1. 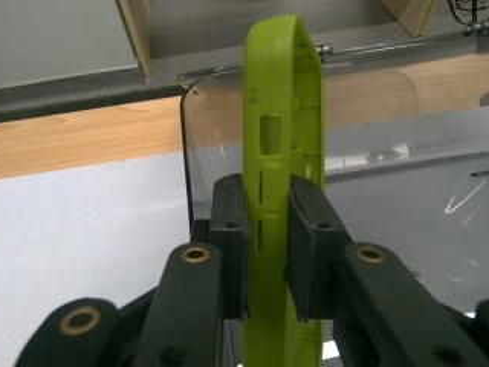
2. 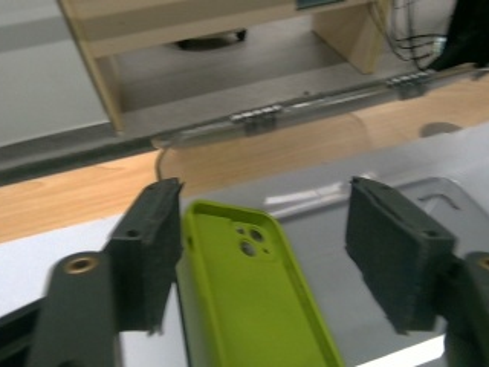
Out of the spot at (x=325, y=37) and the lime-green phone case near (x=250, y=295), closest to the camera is the lime-green phone case near (x=250, y=295).
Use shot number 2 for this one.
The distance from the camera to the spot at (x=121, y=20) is 110.8cm.
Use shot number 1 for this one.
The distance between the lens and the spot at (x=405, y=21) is 158.3cm.
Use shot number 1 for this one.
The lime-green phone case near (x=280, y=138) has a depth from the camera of 9.1cm.
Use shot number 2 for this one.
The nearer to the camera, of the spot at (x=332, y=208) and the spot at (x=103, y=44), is the spot at (x=332, y=208).
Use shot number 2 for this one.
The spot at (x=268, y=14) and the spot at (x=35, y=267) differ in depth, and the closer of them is the spot at (x=35, y=267).
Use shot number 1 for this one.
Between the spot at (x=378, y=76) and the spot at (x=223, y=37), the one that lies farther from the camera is the spot at (x=223, y=37).
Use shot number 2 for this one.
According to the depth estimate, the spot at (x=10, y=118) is 121.3cm from the camera.
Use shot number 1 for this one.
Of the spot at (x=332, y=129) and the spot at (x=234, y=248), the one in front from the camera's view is the spot at (x=234, y=248).
